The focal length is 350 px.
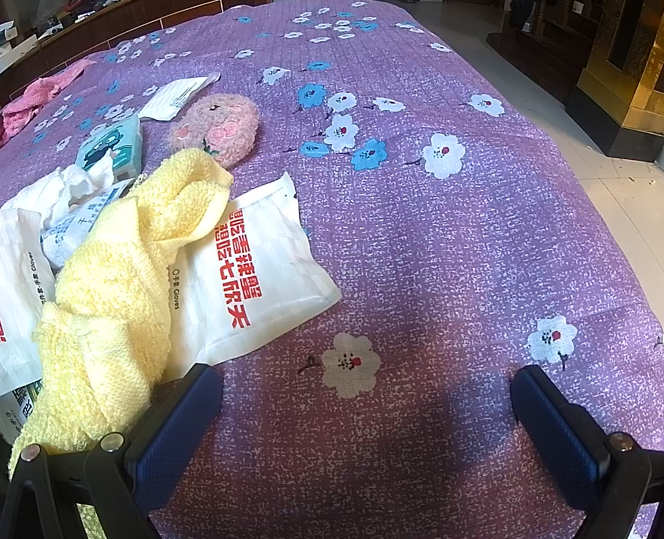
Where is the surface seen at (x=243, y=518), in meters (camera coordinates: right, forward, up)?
(-0.030, 0.084, -0.077)

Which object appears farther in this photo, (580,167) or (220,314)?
(580,167)

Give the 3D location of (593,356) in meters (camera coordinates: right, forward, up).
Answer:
(0.094, 0.096, -0.033)

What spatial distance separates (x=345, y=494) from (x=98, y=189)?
175 millimetres

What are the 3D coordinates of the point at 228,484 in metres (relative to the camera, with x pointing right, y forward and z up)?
(-0.035, 0.091, -0.068)

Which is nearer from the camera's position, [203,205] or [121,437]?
[121,437]

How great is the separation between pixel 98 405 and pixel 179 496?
1.71 inches

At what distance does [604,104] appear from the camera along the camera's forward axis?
125.2cm

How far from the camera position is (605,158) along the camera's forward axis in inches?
51.29

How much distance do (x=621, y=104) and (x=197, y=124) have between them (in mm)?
1958

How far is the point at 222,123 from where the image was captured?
17.0 centimetres

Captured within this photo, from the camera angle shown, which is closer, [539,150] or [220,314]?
[220,314]

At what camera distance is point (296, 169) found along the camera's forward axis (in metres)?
0.175

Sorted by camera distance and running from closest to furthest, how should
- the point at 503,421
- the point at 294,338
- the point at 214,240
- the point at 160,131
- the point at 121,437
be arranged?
the point at 121,437
the point at 503,421
the point at 294,338
the point at 214,240
the point at 160,131

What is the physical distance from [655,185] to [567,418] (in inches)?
80.28

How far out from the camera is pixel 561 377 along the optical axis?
95 mm

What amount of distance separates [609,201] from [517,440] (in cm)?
157.9

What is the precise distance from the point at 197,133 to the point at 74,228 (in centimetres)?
8.6

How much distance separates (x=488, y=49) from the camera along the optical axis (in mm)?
2158

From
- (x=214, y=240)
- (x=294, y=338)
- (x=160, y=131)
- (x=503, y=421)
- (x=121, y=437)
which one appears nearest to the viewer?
(x=121, y=437)

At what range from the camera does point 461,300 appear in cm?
12.1

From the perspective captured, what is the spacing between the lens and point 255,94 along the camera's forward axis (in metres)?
0.229

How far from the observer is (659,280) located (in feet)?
2.856
